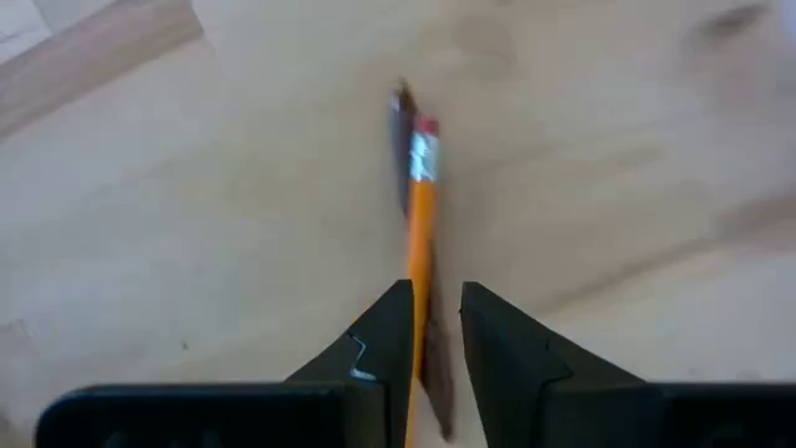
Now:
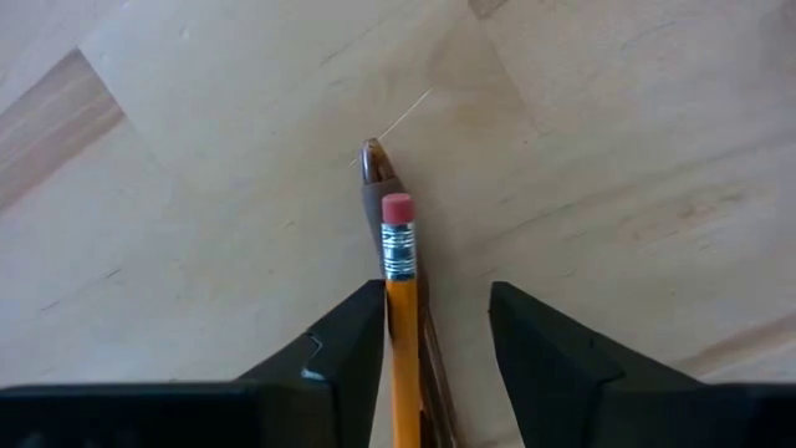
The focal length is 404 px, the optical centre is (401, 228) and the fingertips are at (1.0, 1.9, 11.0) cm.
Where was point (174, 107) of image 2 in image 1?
[248, 32]
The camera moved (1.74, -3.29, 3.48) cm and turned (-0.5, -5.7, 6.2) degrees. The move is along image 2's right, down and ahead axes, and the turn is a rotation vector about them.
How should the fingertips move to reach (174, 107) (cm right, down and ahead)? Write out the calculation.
Same point in image 1: (248, 32)
Lens distortion: small
Without the rotation = (248, 32) rotated by (0.5, 5.7, -6.2) degrees = (272, 49)
Shift in x = 272 - 174 = 98 px
Pixels from centre = 272 - 401 = -129 px
Depth = (focal length * move right - pixels from centre * move ahead) / shift = (404 * 1.74 - (-129) * 3.48) / 98 = (702.96 - (-448.92)) / 98 = 1151.88 / 98 = 11.8 cm
Right of the camera = (x - centre x) * depth / focal length = (174 - 401) * 11.8 / 404 = -6.6 cm
Down from the camera = (y - centre y) * depth / focal length = (107 - 228) * 11.8 / 404 = -3.5 cm
From the fingertips = (right, down, depth) - fingertips = (-6.6, -3.5, 11.8) - (1.0, 1.9, 11.0) = (-7.6, -5.4, 0.8) cm
Would the fingertips close on that exact spot? no
